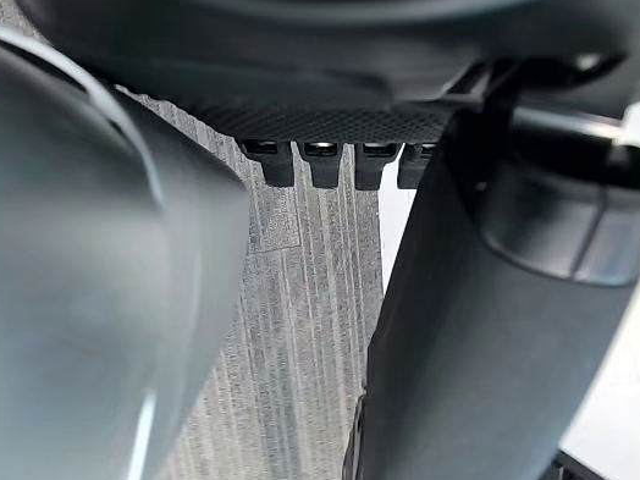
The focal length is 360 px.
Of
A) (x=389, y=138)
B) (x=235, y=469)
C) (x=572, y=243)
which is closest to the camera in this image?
(x=572, y=243)

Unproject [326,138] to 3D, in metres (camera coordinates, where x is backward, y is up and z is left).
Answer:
(-0.091, 0.025, -0.002)

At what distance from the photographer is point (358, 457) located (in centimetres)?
7.0

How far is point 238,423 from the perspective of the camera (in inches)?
23.41

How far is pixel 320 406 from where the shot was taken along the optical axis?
0.65 meters

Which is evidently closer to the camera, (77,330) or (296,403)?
(77,330)

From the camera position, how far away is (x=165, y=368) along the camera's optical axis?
0.09 metres

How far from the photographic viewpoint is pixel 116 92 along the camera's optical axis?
0.07 m

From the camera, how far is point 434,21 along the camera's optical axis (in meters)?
0.04

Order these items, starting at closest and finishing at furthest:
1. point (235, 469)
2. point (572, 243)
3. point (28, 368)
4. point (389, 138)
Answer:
point (572, 243), point (28, 368), point (389, 138), point (235, 469)

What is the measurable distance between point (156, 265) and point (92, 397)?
27 mm

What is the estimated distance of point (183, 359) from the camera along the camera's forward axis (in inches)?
3.92

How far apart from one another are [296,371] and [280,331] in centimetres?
8.1

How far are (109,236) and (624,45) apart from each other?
8.4cm

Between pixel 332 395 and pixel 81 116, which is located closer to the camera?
pixel 81 116

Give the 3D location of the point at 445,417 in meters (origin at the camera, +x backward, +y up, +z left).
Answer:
(-0.049, -0.025, -0.017)

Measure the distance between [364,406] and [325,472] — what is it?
0.73 meters

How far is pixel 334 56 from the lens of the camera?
4.8 centimetres

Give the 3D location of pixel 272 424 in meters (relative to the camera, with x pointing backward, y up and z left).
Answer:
(-0.618, -0.311, 0.078)

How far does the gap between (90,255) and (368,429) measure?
0.186ft

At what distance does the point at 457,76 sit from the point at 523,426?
0.05m

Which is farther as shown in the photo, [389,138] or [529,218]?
[389,138]

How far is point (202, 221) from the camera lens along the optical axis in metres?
0.10
